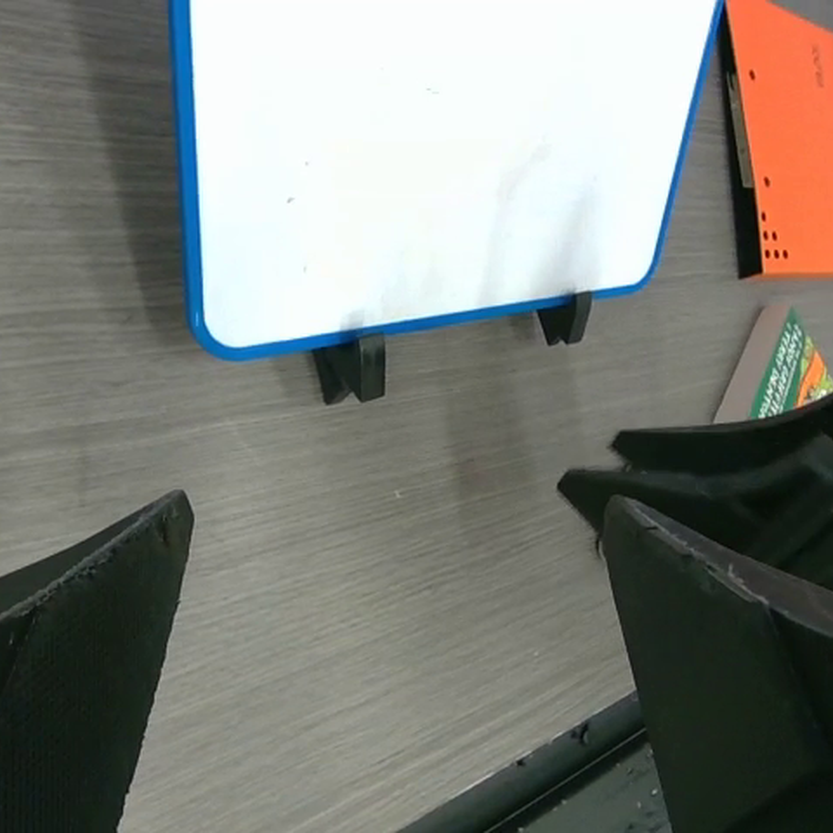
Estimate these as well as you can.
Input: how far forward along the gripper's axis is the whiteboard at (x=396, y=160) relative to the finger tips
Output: 0.185 metres
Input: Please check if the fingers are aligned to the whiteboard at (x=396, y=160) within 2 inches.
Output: Yes
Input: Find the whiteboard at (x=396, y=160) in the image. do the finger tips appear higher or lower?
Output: Lower
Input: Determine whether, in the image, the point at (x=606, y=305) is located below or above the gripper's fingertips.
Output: Above
